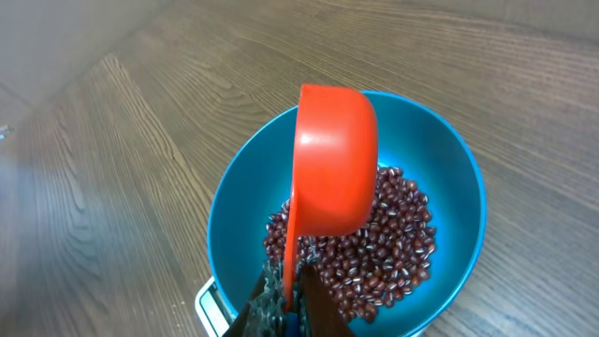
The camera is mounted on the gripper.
[request] Which is the more distant of the beans located at <393, 247> and the scoop located at <337, 163>?
[reply] The beans.
[request] Please estimate how far the scoop located at <337, 163> lies from the beans located at <393, 247>.
[reply] 13.0 cm.
[request] I need to know: is the spot at <20, 112> over 47 cm from the camera?
[reply] Yes.
[request] Need to know the nearer one: the spot at <254, 258> or the spot at <119, 177>.
[reply] The spot at <254, 258>.
[request] Distance of the spot at <464, 173> from the lens?
[reply] 16.8 cm.
[request] Estimate the camera's range to the spot at <578, 256>.
[reply] 20.5 cm.
